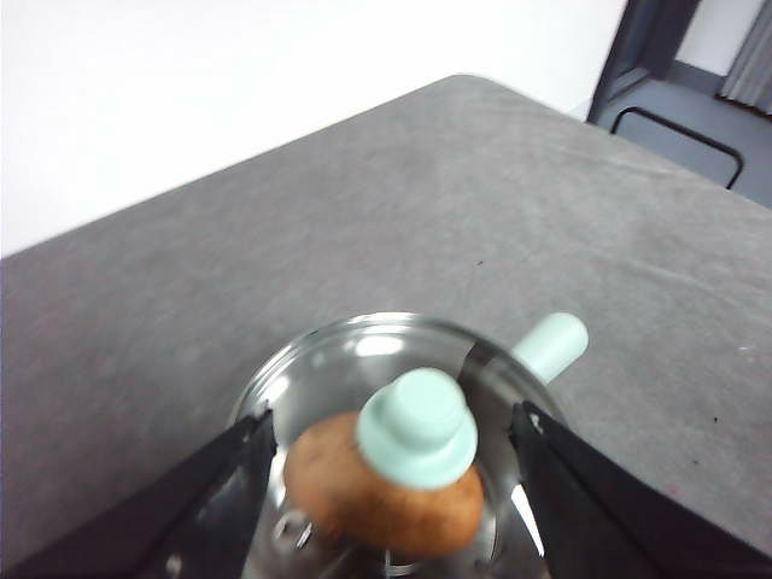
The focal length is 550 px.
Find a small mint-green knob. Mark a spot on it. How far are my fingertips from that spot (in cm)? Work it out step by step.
Where the fingertips would meet: pixel (399, 421), depth ≈ 12.3 cm
Small mint-green knob: pixel (416, 428), depth ≈ 20.5 cm
Forward = object depth − fingertip depth = 20.5 − 12.3 = 8.2 cm
Right of the fingertips ≈ 0.7 cm
Down from the fingertips ≈ 2.2 cm
Distance = √(forward² + right² + down²) = √(8.2² + 0.7² + 2.2²) = 8.5 cm
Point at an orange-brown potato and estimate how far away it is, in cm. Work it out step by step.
Pixel: (346, 499)
Edges: (291, 448), (474, 533)
Apparent size = √((474 − 291)² + (533 − 448)²) = 202 px
True size ≈ 9.2 cm
Depth = focal length × true size ÷ apparent size = 550 × 9.2 ÷ 202 = 25.0 cm
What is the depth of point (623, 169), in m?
0.709
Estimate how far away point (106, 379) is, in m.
0.407
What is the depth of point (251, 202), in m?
0.573
